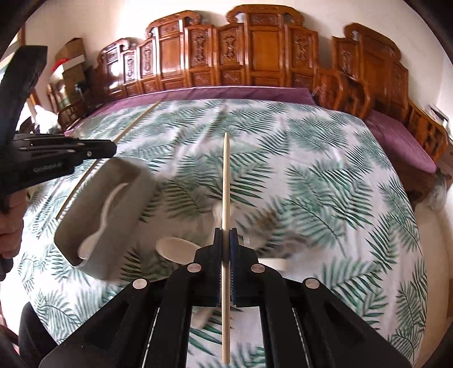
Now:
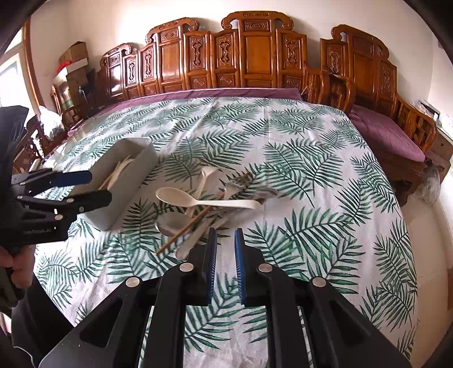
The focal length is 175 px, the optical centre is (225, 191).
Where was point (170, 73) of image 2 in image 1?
[171, 69]
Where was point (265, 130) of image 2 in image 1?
[285, 146]
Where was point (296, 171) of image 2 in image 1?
[326, 208]
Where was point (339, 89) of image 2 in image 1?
[355, 93]
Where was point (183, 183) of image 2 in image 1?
[190, 223]
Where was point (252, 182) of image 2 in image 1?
[277, 226]
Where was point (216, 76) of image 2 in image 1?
[220, 73]
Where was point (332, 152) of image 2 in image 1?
[361, 178]
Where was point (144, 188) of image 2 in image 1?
[143, 228]
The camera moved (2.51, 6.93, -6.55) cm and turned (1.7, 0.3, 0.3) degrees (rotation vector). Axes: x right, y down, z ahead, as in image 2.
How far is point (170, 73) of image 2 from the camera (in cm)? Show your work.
In image 1: (171, 69)
Lens distortion: too large to triangulate
Depth ≈ 115.7 cm
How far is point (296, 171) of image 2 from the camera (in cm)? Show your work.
In image 1: (326, 208)
Lens distortion: too large to triangulate
Depth ≈ 30.6 cm
